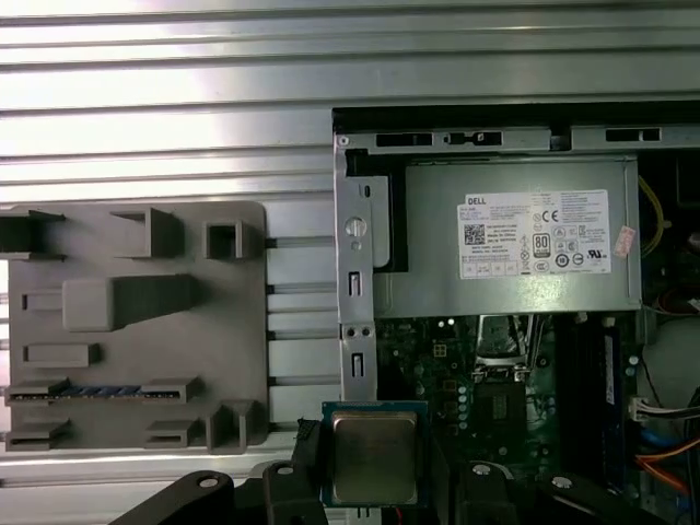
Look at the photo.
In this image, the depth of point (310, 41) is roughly 0.37 meters.
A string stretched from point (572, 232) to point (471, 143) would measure 0.07 meters.
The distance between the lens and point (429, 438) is 0.14 meters.
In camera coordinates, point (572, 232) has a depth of 0.22 meters.
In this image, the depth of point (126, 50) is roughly 0.37 meters.
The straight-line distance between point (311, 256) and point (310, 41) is 0.19 meters.
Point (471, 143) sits 0.21 meters from the camera.
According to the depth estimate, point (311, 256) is 0.37 meters from the camera.
